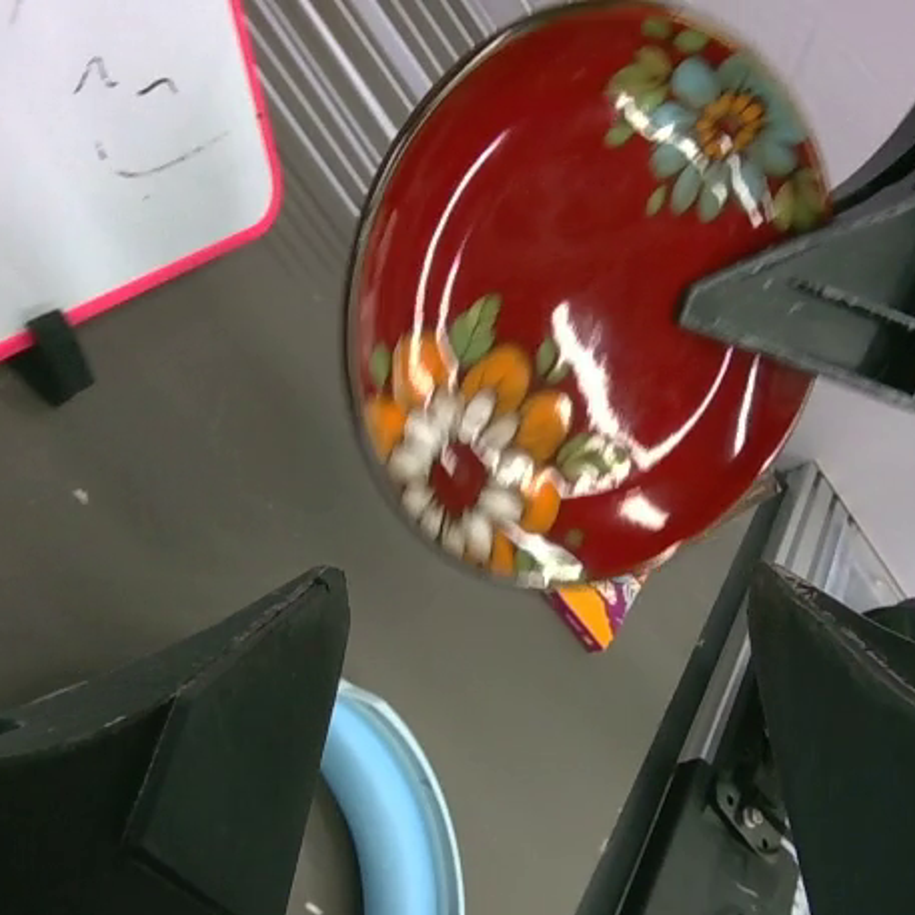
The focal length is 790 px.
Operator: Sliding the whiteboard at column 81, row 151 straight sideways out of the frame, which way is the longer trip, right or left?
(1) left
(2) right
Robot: (2)
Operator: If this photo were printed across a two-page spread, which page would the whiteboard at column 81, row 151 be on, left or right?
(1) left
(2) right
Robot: (1)
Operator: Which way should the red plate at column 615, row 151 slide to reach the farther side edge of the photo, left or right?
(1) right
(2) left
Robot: (2)
